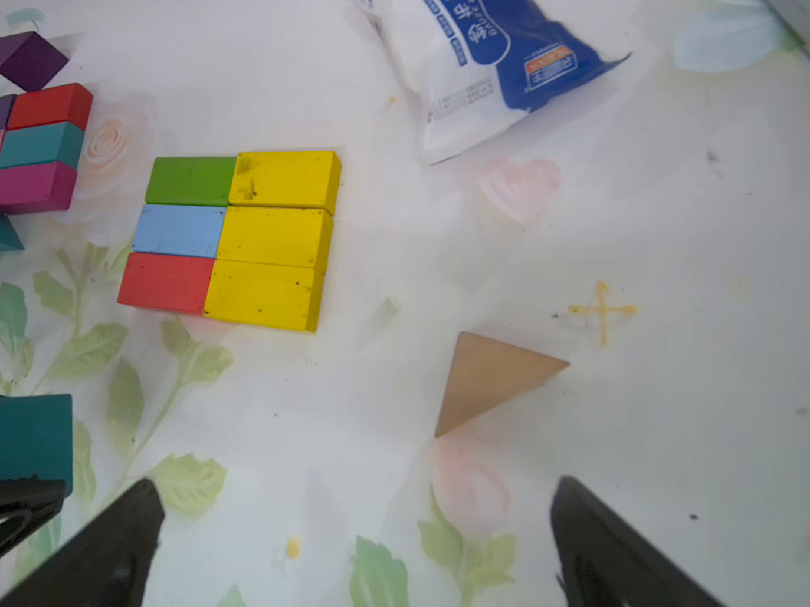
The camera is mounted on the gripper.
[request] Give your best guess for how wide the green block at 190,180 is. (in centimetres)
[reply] Best guess: 3.0 cm.
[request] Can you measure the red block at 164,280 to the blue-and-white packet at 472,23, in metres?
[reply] 0.206 m
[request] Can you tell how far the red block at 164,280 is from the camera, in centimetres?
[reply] That's 22.8 cm.
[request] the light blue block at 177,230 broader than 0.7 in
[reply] Yep.
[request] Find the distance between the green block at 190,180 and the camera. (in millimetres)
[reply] Roughly 241 mm.
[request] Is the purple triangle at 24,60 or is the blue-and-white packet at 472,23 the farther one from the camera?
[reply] The more distant is the purple triangle.
